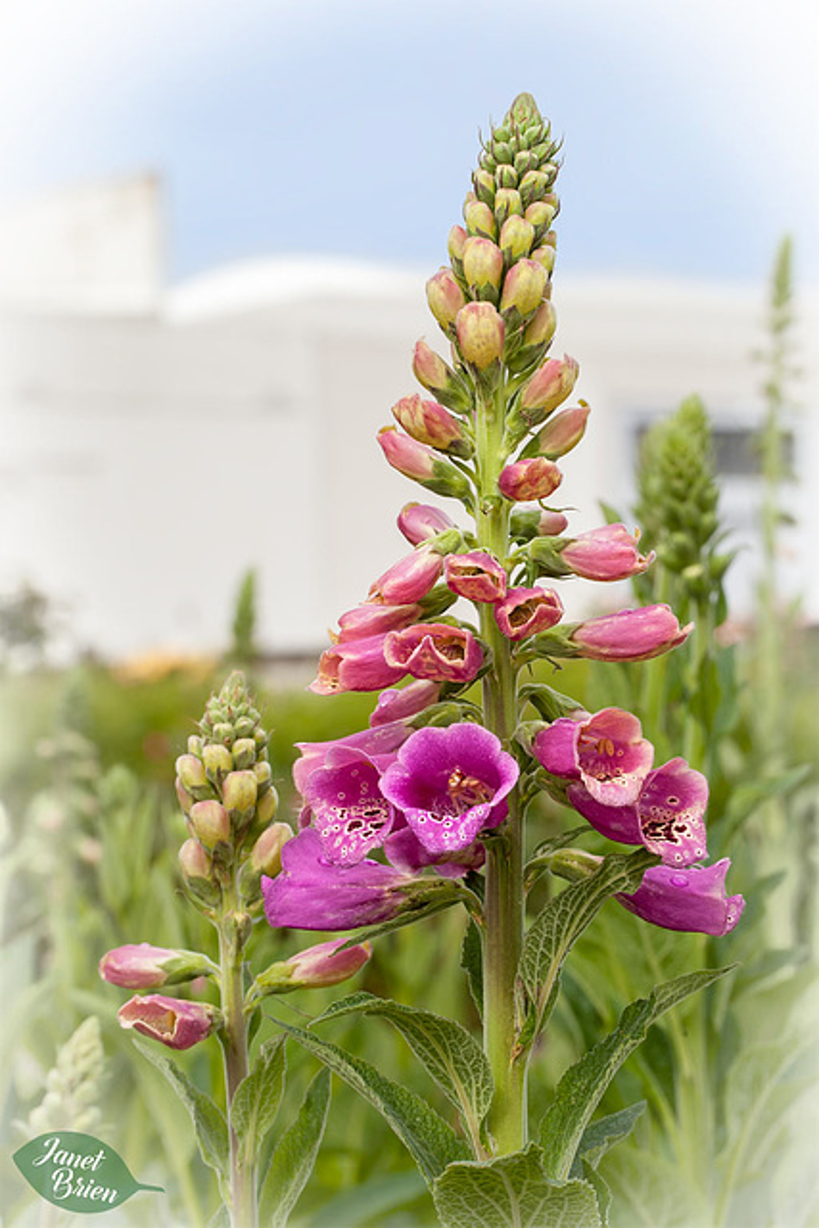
**Question:** Does the magenta tubular flower near 334,891 fit in 5.2 centimetres of space side to side? True or false?
**Answer:** true

**Question:** Next: overall length of the magenta tubular flower near 334,891.
**Answer:** The estimated length of the magenta tubular flower near 334,891 is 5.2 centimetres.

**Question:** Checking: how far is the magenta tubular flower near 334,891 from the thick green stem near 511,835?
**Answer:** The actual distance between the magenta tubular flower near 334,891 and the thick green stem near 511,835 is close to 6.0 centimetres.

**Question:** Ignore everything else; how wide is the pink foxglove flower near 655,814?
**Answer:** The real-world width of the pink foxglove flower near 655,814 is close to 2.5 centimetres.

**Question:** Give the 3D distance separating the green leaf near 605,1069 and the pink foxglove flower near 655,814.
**Answer:** The distance separating the green leaf near 605,1069 and the pink foxglove flower near 655,814 is roughly 8.1 centimetres.

